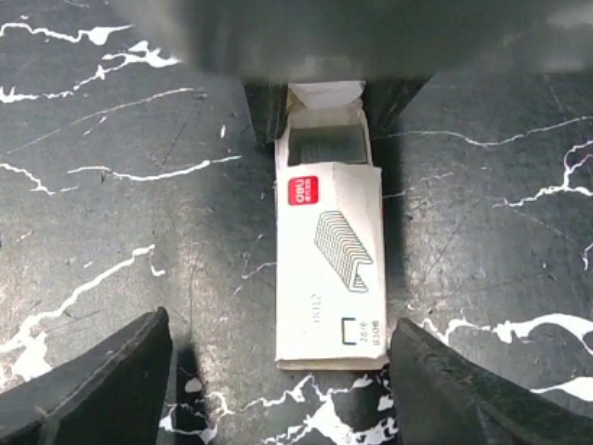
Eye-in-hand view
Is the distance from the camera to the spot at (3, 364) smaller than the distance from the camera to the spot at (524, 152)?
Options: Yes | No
Yes
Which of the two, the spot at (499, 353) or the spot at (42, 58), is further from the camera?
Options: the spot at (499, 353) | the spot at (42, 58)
the spot at (42, 58)
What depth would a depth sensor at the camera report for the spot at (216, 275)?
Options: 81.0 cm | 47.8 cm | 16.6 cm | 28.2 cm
16.6 cm
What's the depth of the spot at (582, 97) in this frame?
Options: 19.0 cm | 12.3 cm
19.0 cm
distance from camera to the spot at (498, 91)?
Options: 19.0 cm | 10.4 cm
19.0 cm
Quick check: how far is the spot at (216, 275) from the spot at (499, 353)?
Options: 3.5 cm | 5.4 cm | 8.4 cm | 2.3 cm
8.4 cm
